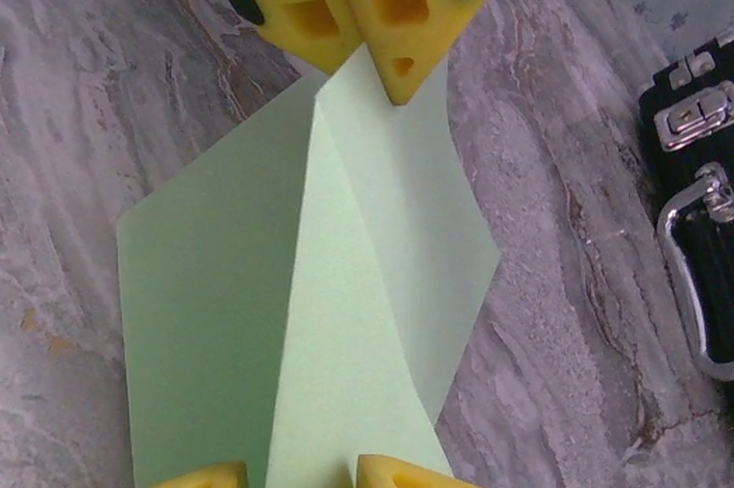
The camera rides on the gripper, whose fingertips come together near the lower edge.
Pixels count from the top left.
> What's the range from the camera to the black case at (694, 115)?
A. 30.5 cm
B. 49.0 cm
A
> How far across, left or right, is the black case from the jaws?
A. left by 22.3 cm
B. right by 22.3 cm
B
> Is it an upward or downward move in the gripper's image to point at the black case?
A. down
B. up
B
